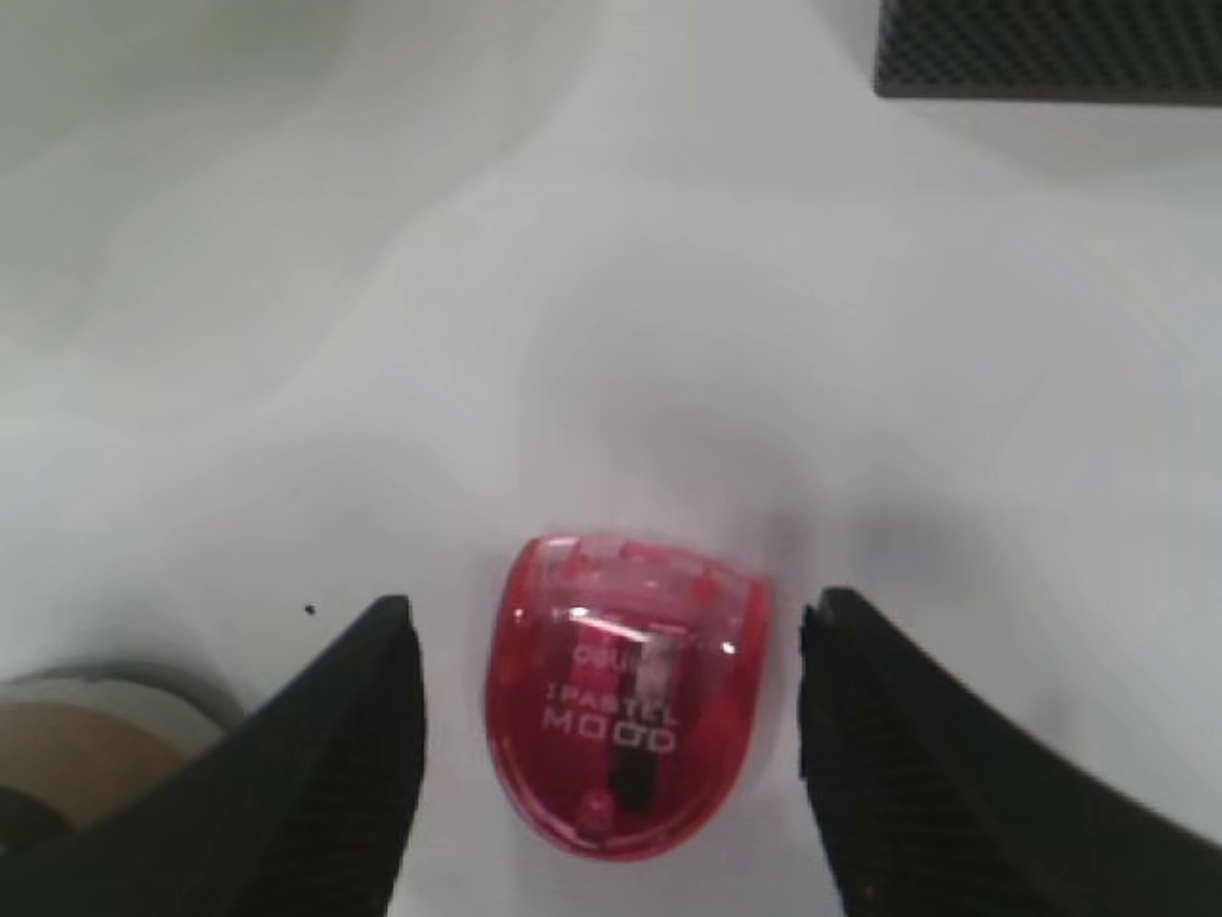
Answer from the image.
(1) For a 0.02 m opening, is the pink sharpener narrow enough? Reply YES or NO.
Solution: NO
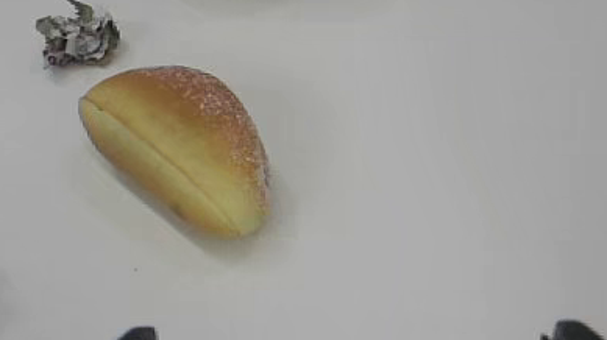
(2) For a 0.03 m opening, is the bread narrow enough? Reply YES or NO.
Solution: NO
